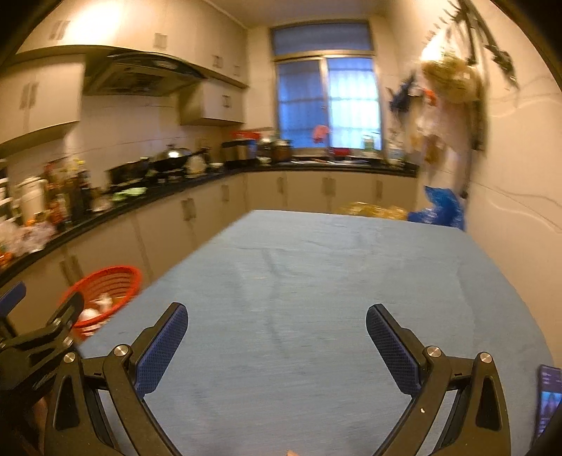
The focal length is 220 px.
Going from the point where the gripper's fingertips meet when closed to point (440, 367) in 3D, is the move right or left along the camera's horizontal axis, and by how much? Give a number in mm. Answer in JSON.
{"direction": "right", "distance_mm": 57}

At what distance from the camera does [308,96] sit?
1953mm

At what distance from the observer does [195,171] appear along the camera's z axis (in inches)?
65.24

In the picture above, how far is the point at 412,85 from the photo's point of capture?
2.837 ft

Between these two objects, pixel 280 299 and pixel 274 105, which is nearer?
pixel 280 299

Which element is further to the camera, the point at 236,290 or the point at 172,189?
the point at 172,189

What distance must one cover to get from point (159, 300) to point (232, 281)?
0.413 ft

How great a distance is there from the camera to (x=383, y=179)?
1441 mm

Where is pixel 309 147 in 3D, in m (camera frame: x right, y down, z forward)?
(0.365, -1.039, 2.203)

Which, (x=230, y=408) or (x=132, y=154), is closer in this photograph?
(x=230, y=408)

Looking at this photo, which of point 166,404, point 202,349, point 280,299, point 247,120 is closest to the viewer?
point 166,404

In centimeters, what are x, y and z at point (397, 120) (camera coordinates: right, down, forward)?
(108.2, -109.1, 147.8)

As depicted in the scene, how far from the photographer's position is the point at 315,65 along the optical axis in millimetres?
1737

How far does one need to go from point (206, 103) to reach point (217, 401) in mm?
1969

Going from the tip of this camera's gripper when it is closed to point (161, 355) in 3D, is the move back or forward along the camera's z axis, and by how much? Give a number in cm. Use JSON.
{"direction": "back", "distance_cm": 5.7}

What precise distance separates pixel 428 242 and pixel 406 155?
5.121ft

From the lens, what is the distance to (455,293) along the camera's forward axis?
263 mm

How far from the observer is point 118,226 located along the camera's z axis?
2.520 ft

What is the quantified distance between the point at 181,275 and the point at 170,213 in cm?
85.6

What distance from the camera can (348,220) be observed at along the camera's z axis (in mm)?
586

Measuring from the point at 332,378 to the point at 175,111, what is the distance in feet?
6.923

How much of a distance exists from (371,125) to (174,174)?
1.945 meters

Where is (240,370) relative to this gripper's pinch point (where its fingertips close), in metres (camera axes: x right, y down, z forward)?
(-0.039, 0.098, 0.066)

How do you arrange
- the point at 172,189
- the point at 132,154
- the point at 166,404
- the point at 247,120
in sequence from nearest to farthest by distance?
the point at 166,404 → the point at 172,189 → the point at 132,154 → the point at 247,120

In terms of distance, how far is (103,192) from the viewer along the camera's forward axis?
37.40 inches

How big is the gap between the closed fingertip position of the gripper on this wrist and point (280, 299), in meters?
0.181

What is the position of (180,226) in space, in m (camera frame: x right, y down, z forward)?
(-0.561, -0.088, 1.165)
